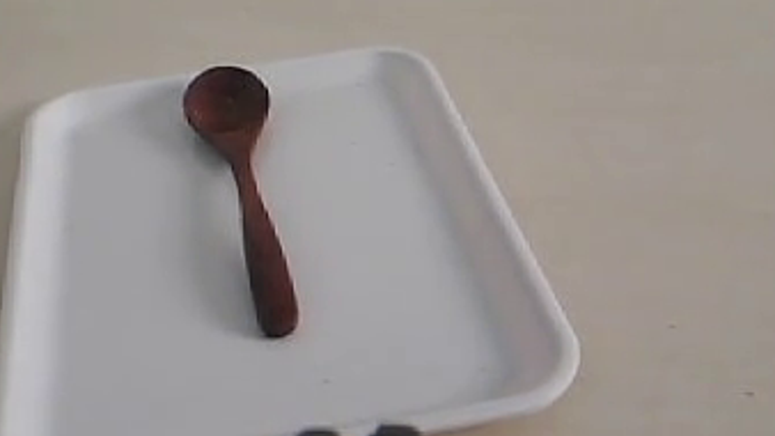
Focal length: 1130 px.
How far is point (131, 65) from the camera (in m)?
0.59
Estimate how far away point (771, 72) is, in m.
0.54
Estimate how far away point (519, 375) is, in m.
0.38
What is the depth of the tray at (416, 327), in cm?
42.1
